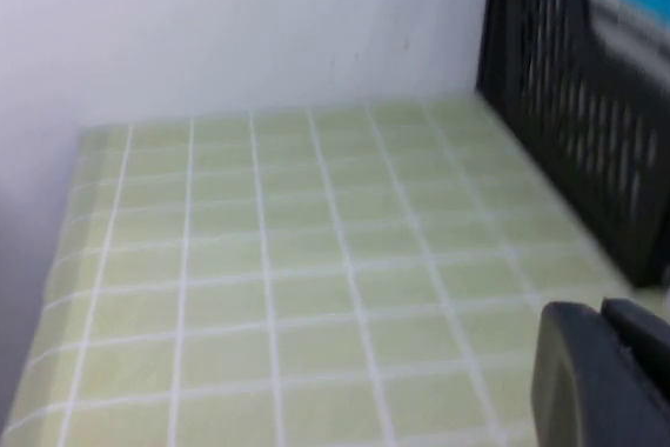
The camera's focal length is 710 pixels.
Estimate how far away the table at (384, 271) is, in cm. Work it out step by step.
Actual size ≈ 33.9 cm
Endpoints: (52, 271), (616, 271)
Apparent size = 616 − 52 = 564 px
Distance from the camera = focal length × actual size / apparent size = 710 × 33.9 / 564 = 42.7 cm
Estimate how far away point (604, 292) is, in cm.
40.6
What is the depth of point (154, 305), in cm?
40.2
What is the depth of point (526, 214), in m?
0.47
